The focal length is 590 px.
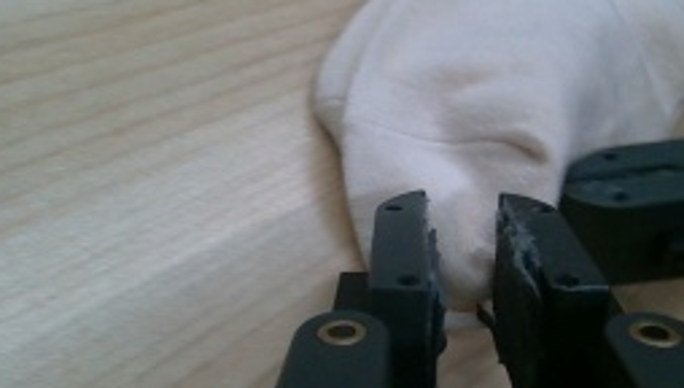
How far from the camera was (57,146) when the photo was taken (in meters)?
0.102

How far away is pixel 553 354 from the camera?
70 mm

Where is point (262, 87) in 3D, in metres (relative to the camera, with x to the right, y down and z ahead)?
(-0.015, -0.021, 0.121)

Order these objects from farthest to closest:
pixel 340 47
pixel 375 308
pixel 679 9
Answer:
pixel 679 9 → pixel 340 47 → pixel 375 308

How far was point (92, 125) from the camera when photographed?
0.105m

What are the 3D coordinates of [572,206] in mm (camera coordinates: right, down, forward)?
(40, 2, 97)

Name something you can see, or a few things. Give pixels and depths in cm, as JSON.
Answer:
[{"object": "pale sock", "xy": [534, 60], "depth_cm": 10.8}]

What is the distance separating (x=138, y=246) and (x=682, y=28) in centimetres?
14.1

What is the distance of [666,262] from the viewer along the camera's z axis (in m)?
0.097

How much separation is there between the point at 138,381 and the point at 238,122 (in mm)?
50

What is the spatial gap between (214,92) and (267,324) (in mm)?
46

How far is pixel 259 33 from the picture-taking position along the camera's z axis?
0.127 m

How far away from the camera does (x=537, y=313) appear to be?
0.071 metres

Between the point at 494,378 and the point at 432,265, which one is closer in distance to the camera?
the point at 432,265

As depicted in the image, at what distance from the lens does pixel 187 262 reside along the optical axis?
10.0 centimetres

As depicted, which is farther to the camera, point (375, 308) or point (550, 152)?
point (550, 152)

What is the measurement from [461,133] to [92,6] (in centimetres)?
7.2

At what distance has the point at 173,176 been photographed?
0.106 m
